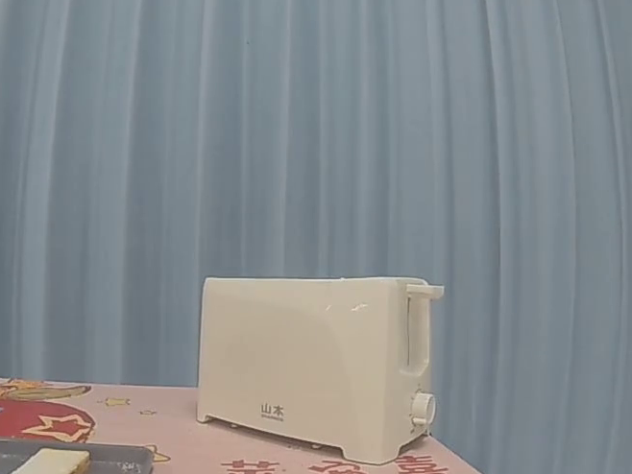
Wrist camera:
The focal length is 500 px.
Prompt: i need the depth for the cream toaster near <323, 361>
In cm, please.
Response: 44cm

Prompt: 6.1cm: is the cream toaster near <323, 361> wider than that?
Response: yes

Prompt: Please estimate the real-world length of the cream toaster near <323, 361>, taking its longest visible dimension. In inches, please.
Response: 9in

